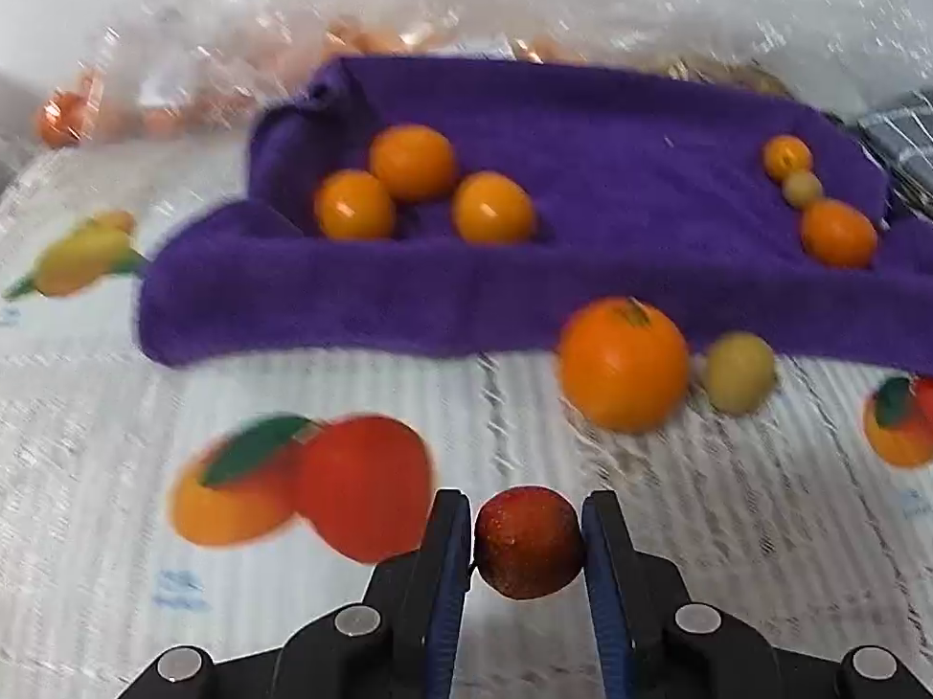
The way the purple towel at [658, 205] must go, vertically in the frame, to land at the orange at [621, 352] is down.
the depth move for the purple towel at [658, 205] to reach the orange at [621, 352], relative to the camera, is closer
